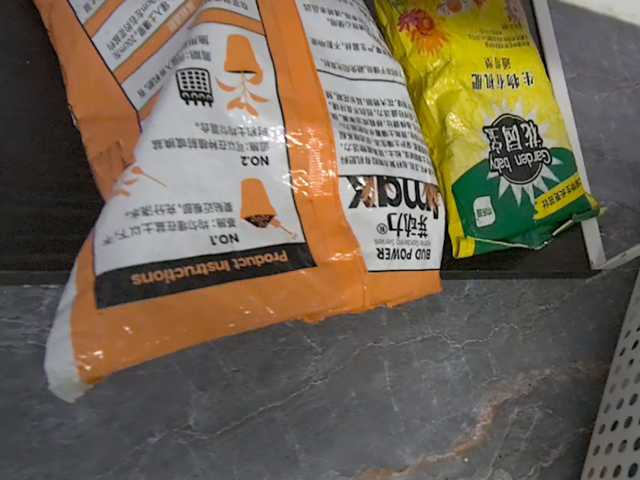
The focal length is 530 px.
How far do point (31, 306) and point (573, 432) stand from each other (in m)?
0.240

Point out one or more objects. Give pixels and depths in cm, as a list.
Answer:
- yellow bag (487, 107): 25.9 cm
- tabletop (275, 449): 21.7 cm
- orange-and-white bag (226, 149): 17.7 cm

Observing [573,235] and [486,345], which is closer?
[486,345]

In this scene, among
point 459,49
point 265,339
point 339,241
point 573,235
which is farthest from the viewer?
point 573,235

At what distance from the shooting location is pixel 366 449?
22.4 cm

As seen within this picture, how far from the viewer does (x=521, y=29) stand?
0.902ft

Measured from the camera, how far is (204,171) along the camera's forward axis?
0.172 meters

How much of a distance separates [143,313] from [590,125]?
0.299 m

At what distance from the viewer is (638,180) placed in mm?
326

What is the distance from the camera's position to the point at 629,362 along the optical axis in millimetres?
238

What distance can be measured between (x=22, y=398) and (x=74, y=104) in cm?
9.5

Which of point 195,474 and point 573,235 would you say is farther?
point 573,235

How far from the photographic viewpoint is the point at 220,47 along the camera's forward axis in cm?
18.0

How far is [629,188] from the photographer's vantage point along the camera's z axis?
32.1 cm

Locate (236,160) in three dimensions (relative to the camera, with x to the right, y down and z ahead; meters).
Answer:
(-0.023, -0.022, 0.178)

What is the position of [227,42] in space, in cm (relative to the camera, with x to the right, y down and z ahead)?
(-2.5, -5.5, 18.1)

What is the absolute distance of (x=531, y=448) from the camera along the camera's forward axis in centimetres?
24.0

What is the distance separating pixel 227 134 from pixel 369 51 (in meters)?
0.066
